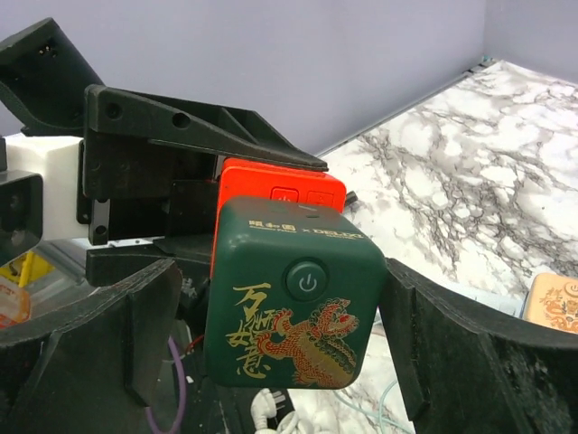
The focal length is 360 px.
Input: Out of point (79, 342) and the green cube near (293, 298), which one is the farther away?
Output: green cube near (293, 298)
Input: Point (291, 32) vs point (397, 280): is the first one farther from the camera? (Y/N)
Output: Y
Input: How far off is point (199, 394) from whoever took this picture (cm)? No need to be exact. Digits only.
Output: 50
